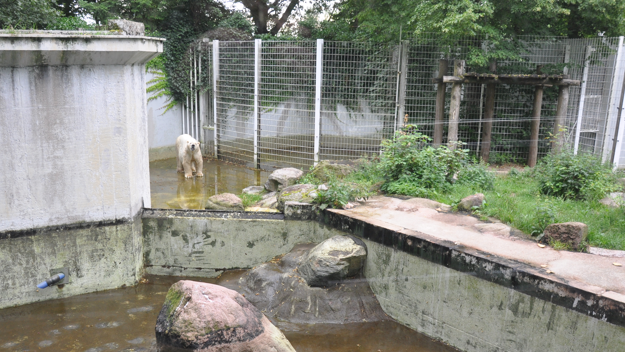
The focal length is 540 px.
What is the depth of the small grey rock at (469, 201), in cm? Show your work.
Opposite edges: (457, 208), (484, 196)
True size ≈ 37.8 cm
Apparent size = √((484 - 457)² + (208 - 196)²) = 30 px
Depth = focal length · true size / apparent size = 540 · 37.8 / 30 = 680.4 cm
